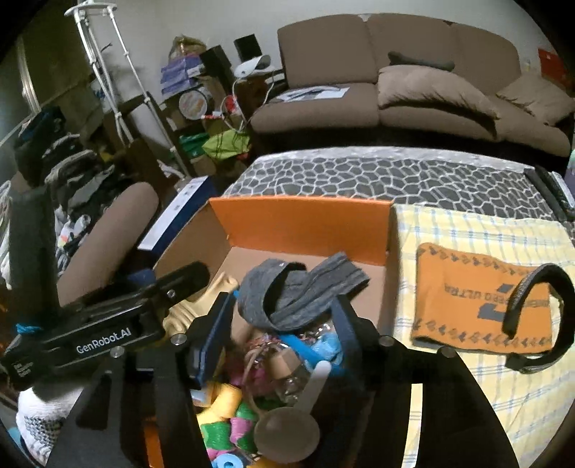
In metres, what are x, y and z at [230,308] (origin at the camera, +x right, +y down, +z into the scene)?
(-0.027, 0.036, 0.110)

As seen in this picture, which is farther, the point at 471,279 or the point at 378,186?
the point at 378,186

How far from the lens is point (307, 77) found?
114.3 cm

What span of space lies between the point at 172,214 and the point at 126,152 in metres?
0.322

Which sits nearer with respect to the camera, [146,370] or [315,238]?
[146,370]

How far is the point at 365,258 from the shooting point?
0.251m

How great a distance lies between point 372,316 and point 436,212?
7.75 inches

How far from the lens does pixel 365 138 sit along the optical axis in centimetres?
83.0

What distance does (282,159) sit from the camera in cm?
51.0

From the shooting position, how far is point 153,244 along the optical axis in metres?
0.662

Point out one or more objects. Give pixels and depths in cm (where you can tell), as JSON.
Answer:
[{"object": "orange towel", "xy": [467, 299], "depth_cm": 17.5}, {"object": "small glass bottle", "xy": [288, 374]}, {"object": "grey headband", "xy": [288, 292], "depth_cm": 22.3}, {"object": "black strap", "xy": [564, 292]}, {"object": "wooden spoon", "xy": [291, 428], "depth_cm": 10.8}]

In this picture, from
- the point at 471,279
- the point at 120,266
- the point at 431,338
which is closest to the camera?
the point at 431,338

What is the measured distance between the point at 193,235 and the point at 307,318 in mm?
178

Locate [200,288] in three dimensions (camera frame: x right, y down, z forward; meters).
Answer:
(-0.054, 0.033, 0.138)

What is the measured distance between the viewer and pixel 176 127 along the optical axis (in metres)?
1.437

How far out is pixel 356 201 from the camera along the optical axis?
20.1cm

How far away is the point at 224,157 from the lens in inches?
47.65

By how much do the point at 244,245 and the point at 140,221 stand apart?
59.7 centimetres
